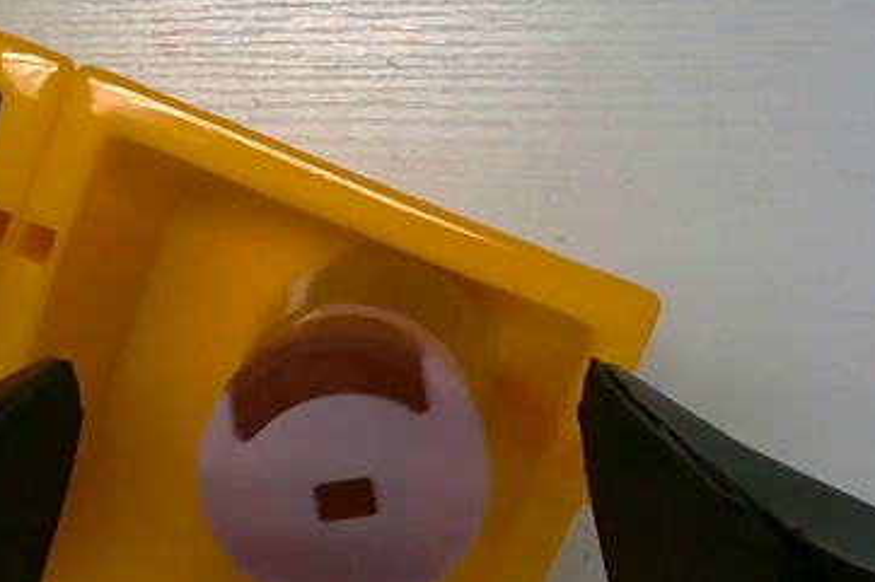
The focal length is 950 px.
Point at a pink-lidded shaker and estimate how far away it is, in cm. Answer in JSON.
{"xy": [344, 464], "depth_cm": 14.6}
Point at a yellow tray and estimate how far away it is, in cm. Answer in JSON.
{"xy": [141, 194], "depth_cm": 21.4}
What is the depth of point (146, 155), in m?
0.185
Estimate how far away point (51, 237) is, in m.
0.179
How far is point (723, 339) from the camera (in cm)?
25.7
